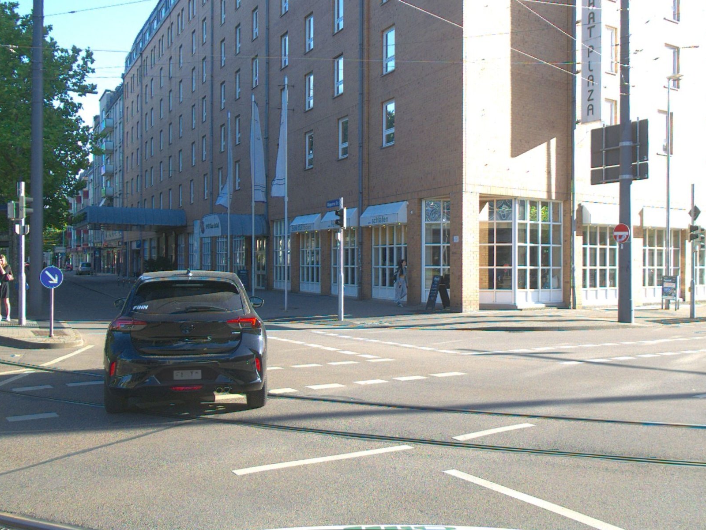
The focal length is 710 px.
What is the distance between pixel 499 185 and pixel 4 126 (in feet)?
57.0

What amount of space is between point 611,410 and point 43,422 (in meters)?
5.97

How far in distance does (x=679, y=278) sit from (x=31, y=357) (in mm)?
23597

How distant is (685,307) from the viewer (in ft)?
89.9

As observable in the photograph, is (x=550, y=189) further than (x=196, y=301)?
Yes

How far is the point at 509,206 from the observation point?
2569cm

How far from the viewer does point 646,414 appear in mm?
7443

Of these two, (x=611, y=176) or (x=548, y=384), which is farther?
(x=611, y=176)

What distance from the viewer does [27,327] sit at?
18.3 m

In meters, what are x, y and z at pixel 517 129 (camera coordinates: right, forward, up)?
(5.86, 25.23, 4.60)

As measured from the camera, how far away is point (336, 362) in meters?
11.9

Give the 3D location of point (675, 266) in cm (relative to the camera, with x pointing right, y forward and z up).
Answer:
(1429, 3133, -8)

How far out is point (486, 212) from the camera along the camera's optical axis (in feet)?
90.1

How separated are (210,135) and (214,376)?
46.1 meters

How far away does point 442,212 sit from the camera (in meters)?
26.1

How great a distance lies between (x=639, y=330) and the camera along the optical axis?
19211 mm

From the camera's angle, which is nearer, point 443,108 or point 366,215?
point 443,108

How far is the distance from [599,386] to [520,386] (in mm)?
1023

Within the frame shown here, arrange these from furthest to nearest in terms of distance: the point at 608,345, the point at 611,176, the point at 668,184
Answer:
1. the point at 668,184
2. the point at 611,176
3. the point at 608,345

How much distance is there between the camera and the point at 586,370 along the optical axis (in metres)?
11.0

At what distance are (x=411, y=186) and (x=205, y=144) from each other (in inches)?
1204

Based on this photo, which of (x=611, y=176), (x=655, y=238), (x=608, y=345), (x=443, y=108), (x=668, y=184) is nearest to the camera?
(x=608, y=345)

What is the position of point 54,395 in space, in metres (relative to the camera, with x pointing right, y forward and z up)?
(-3.75, 9.02, -1.56)
